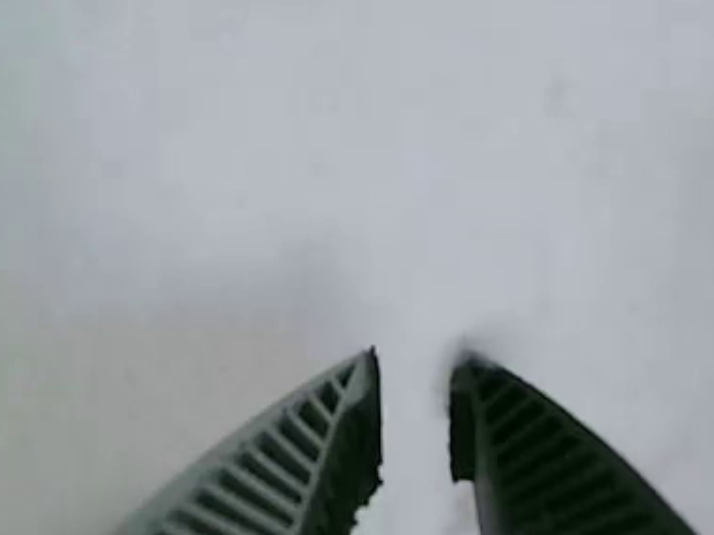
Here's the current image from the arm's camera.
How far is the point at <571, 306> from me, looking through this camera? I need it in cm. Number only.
16.8
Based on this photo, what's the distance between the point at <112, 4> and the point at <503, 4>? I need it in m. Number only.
0.085
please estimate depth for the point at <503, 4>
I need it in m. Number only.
0.183
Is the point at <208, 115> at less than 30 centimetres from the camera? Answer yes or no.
yes
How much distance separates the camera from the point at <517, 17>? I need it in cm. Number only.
18.2
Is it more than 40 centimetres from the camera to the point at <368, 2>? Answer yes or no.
no
